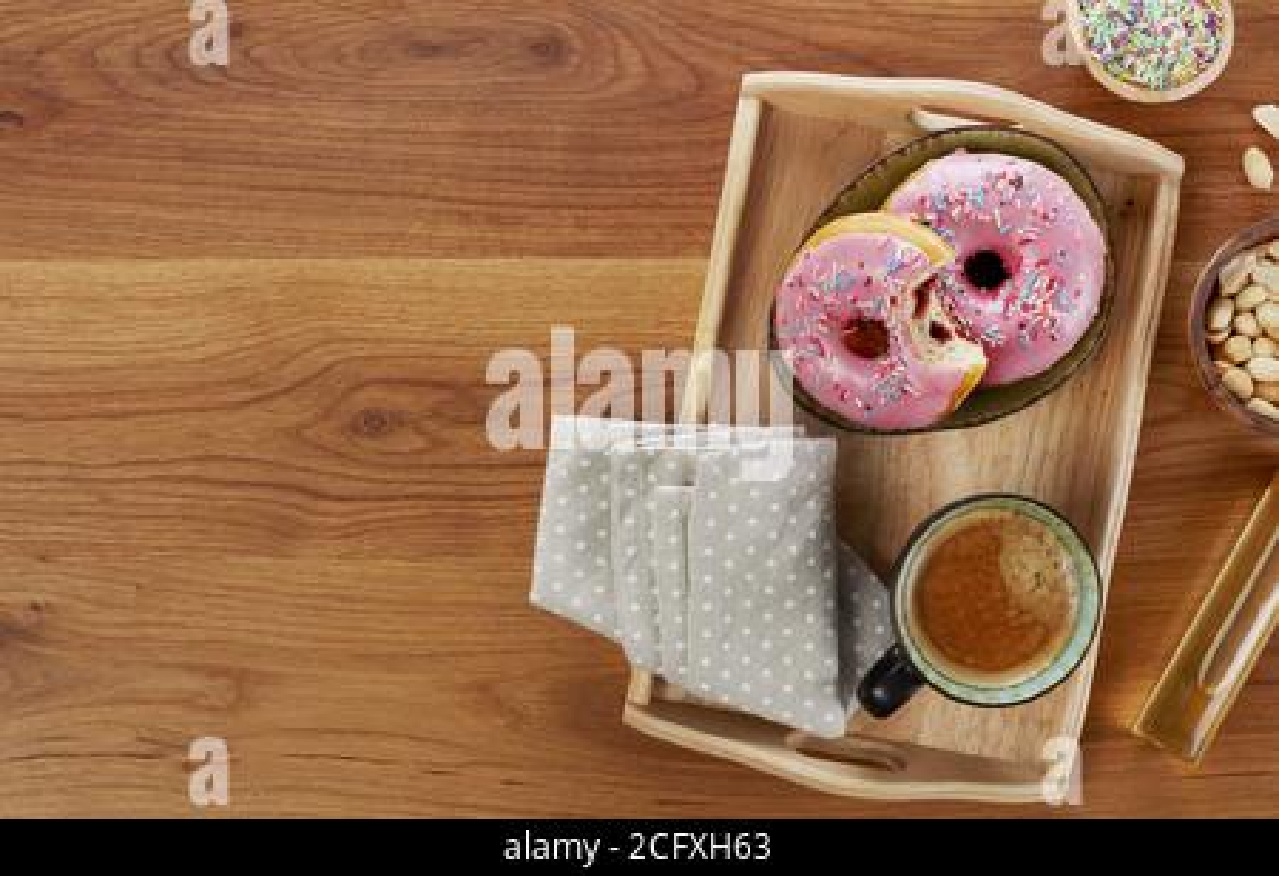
How much distance lies between the polka dot napkin near (711,564) and the espresso cup near (987,607), point to point? A rough figure will do. Don't use digits. Eleven centimetres.
Can you measure point (777,487) to the wooden serving tray near (927,467)? A rough figure will do. Don't use digits. Seven centimetres.
depth of the pink glazed donut near (1010,257)
A rough figure will do. Don't use digits. Eighty-three centimetres.
how far away is the wooden serving tray near (927,467) from the camera in this shot
A rough figure will do. Don't use digits. Eighty-eight centimetres.
At what distance from the camera does the espresso cup near (987,607) appear? A rough figure will do. Don't use digits. Eighty-five centimetres.
Is the gap between the camera and the polka dot napkin near (711,564) smaller than 200 centimetres? Write 1 for yes and 0 for no. 1
Please compute the straight-line distance between the pink glazed donut near (1010,257) and point (240,575). A rough figure will do. Don't use digits. Thirty-six centimetres.
